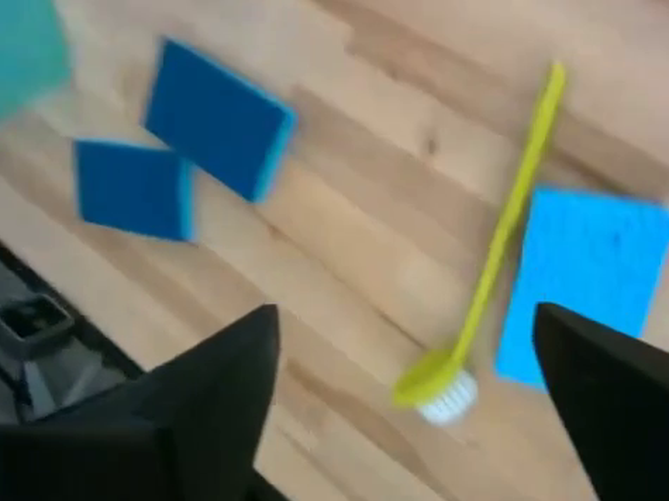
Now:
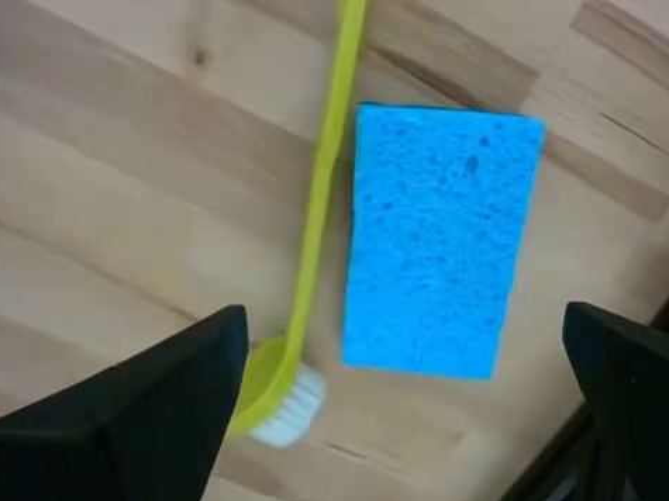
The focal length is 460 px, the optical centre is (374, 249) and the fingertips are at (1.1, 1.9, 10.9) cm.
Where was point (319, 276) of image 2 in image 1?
[486, 306]
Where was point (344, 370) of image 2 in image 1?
[494, 381]
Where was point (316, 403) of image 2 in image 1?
[469, 399]
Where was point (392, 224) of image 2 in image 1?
[548, 275]
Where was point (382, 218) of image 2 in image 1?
[541, 270]
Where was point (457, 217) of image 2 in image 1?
[601, 277]
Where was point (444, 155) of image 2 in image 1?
[595, 230]
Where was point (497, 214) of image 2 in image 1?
[632, 279]
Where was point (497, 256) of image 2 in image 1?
[632, 312]
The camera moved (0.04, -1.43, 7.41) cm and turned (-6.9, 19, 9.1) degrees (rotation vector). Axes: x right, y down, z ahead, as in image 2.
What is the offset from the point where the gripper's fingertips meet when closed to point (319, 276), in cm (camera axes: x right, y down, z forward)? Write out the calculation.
Match in image 1: (486, 306)
Lens distortion: small
With the camera's turn undone = (486, 306) rotated by (6.9, -19, -9.1) degrees = (334, 243)
Disparity in y = 243 - 276 = -33 px
Pixels from centre = 243 - 249 = -6 px
Depth = (focal length * move down - pixels from centre * move ahead) / disparity = (460 * (-1.43) - (-6) * 7.41) / (-33) = (-657.8 - (-44.46)) / (-33) = -613.34 / (-33) = 18.6 cm
Right of the camera = (x - centre x) * depth / focal length = (319 - 374) * 18.6 / 460 = -2.2 cm
Down from the camera = (y - centre y) * depth / focal length = (276 - 249) * 18.6 / 460 = 1.1 cm
Offset = (right, down, depth) - fingertips = (-2.2, 1.1, 18.6) - (1.1, 1.9, 10.9) = (-3.3, -0.8, 7.7) cm
Is that point where the fingertips would close? no
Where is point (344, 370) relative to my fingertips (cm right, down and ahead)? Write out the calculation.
Match in image 1: (494, 381)
Lens distortion: small
With the camera's turn undone = (494, 381) rotated by (6.9, -19, -9.1) degrees = (352, 312)
Disparity in y = 312 - 370 = -58 px
Pixels from centre = 312 - 249 = 63 px
Depth = (focal length * move down - pixels from centre * move ahead) / disparity = (460 * (-1.43) - 63 * 7.41) / (-58) = (-657.8 - 466.83) / (-58) = -1124.63 / (-58) = 19.4 cm
Right of the camera = (x - centre x) * depth / focal length = (344 - 374) * 19.4 / 460 = -1.3 cm
Down from the camera = (y - centre y) * depth / focal length = (370 - 249) * 19.4 / 460 = 5.1 cm
Offset = (right, down, depth) - fingertips = (-1.3, 5.1, 19.4) - (1.1, 1.9, 10.9) = (-2.4, 3.2, 8.5) cm
Is that point where the fingertips would close? no
